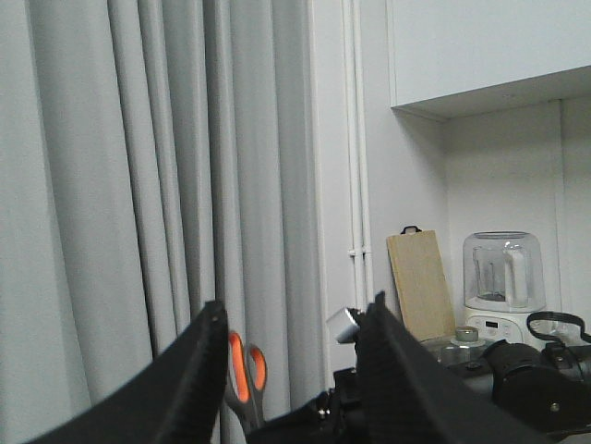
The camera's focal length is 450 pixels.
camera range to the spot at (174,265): 759 mm.
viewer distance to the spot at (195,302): 805 mm.
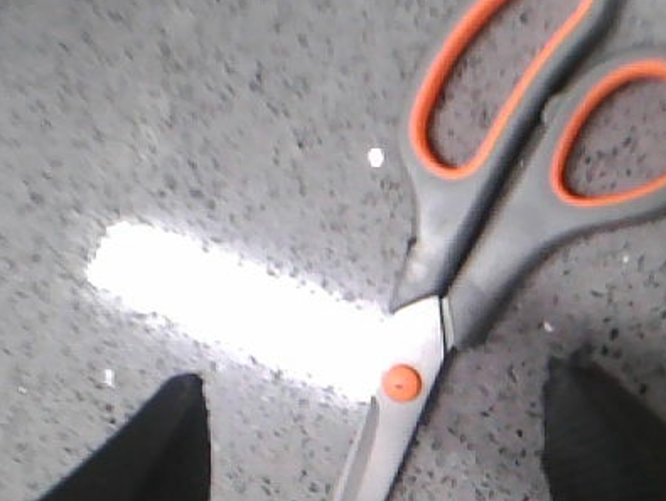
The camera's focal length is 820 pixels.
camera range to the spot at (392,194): 224 mm.
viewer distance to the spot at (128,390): 244 mm.
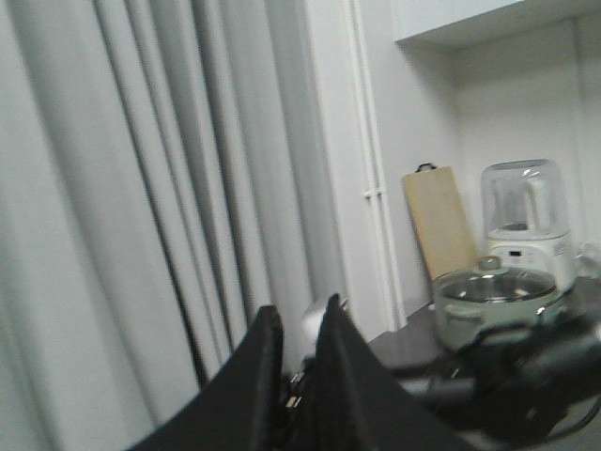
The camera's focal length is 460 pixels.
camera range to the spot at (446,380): 357 mm.
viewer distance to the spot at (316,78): 1035 mm.
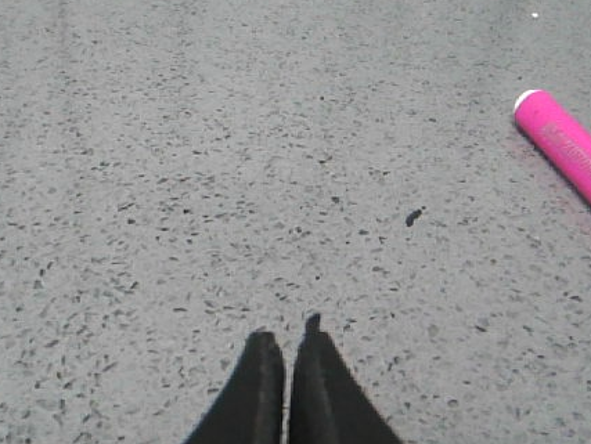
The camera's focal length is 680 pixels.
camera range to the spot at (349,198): 227 mm.
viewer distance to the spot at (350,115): 271 mm.
